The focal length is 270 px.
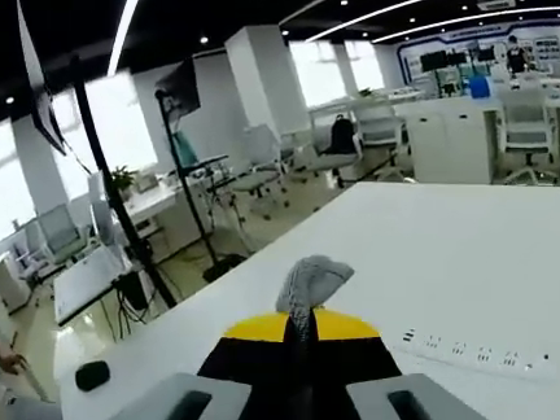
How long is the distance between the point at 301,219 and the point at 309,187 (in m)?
1.011

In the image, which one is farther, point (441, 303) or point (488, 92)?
point (488, 92)

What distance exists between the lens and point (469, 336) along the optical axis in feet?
0.989

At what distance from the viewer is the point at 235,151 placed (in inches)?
196.54

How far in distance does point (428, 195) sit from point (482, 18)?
621.1 centimetres

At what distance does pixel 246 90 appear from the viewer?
4.345 metres

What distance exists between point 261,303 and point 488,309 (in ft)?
1.423

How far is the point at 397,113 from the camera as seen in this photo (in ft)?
7.881

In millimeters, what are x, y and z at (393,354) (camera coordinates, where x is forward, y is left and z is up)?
(339, -162, -216)

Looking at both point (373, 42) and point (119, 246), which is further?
point (373, 42)

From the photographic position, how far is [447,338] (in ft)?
1.045

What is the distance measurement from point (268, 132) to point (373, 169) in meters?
1.395

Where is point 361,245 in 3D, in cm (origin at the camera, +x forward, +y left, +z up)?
(64.2, -19.5, -8.8)

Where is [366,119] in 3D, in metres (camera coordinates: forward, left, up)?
(2.610, -0.881, 0.916)

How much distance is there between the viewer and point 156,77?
4112 millimetres

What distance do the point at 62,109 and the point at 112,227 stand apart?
4360 millimetres

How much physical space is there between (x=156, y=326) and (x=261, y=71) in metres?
4.271

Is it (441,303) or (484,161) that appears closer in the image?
(441,303)

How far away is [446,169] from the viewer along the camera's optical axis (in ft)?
7.369

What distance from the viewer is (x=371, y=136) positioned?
2.631 meters

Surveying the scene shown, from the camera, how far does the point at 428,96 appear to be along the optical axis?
4708mm

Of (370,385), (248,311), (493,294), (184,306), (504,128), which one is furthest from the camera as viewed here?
(504,128)

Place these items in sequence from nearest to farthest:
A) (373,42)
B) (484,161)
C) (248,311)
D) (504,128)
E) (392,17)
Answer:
1. (248,311)
2. (504,128)
3. (484,161)
4. (392,17)
5. (373,42)
